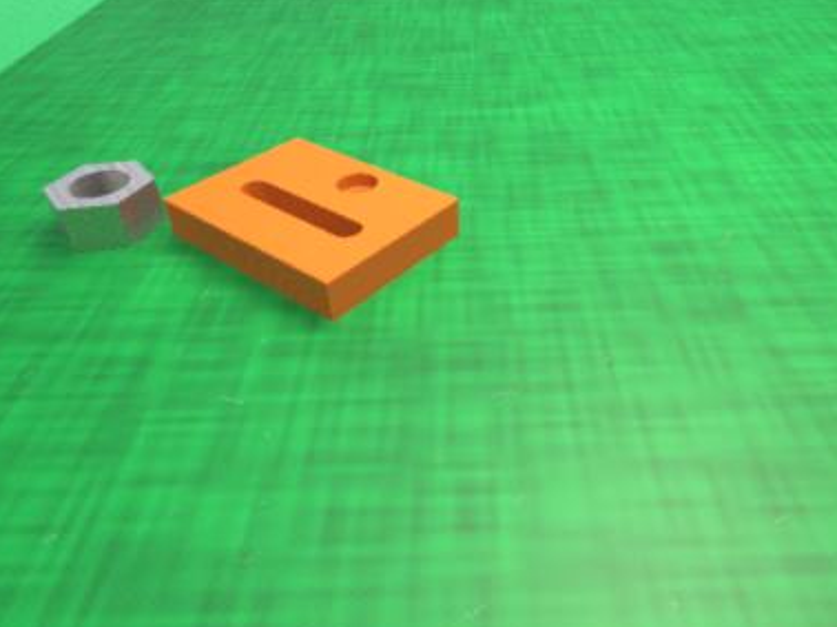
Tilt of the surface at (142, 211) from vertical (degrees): 0
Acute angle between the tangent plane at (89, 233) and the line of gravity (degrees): 0
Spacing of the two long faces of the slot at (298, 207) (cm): 1.2
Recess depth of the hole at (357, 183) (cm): 0.6
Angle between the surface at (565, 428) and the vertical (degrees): 90
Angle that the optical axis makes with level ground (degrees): 39
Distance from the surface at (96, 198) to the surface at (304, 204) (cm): 8.2
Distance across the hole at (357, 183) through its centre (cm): 1.8
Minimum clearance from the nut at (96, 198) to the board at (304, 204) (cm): 1.0
